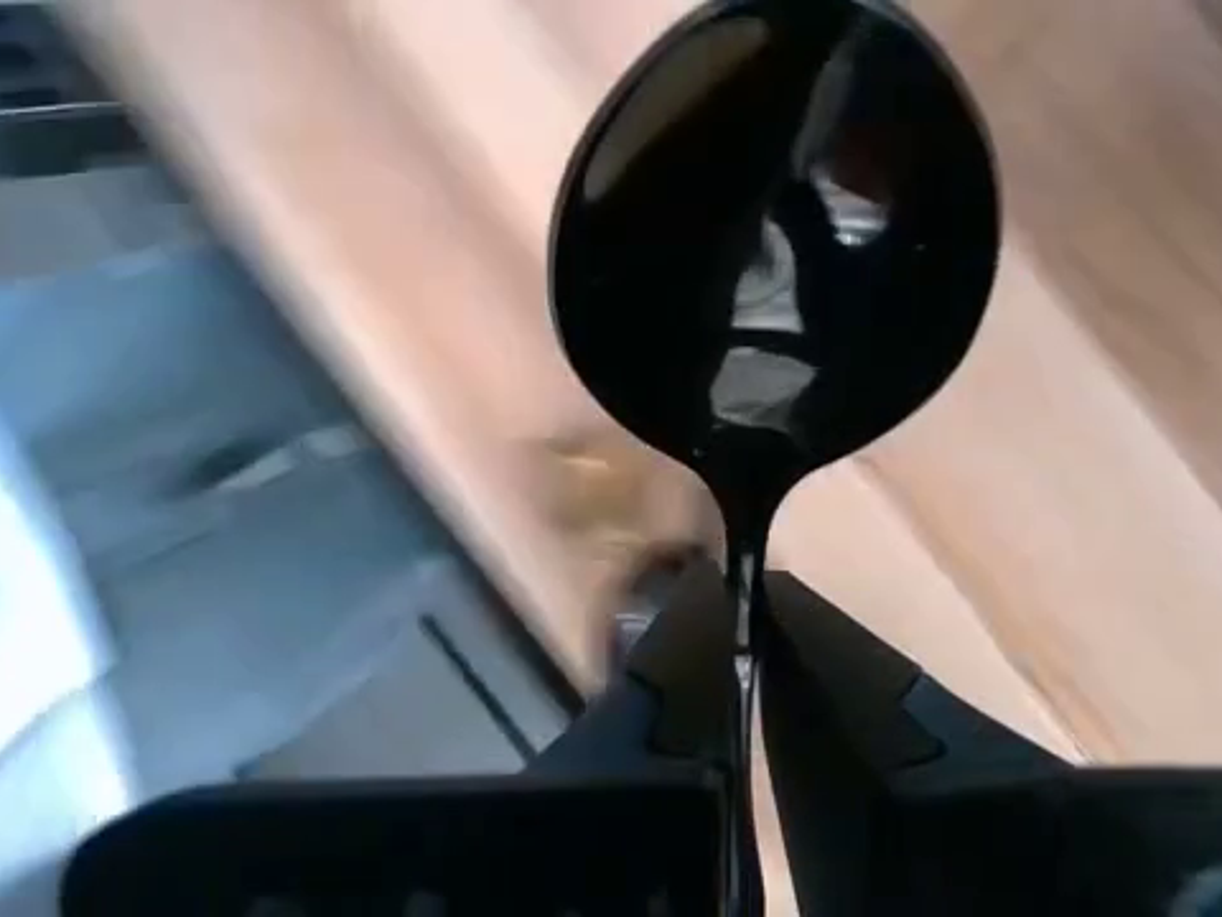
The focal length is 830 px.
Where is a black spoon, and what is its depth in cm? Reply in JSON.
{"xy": [777, 243], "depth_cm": 9.1}
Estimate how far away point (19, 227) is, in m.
0.293
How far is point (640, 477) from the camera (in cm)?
21.6
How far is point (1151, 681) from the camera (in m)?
0.163
